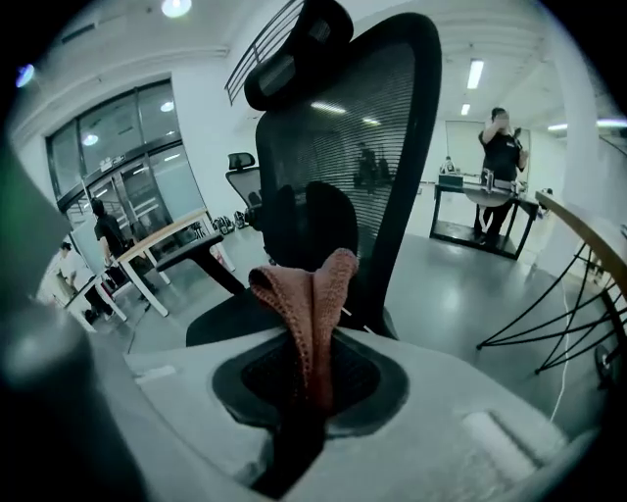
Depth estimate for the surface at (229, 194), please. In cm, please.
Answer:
324.0 cm
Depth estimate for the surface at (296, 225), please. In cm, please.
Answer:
33.0 cm
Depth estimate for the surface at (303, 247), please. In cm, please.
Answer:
33.4 cm
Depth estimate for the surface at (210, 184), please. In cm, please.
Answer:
286.4 cm
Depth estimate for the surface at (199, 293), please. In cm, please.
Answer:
134.2 cm
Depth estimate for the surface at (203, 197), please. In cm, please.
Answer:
285.8 cm
